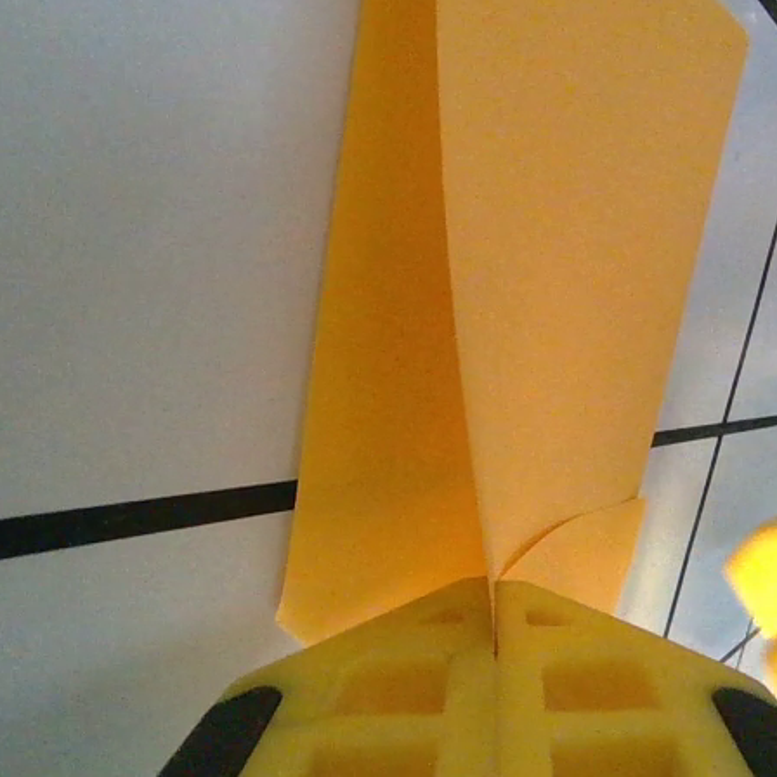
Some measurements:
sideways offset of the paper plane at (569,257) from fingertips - 0.5 in to the right
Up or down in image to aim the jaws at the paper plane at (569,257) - Up
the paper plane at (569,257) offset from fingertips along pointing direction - 1.6 in
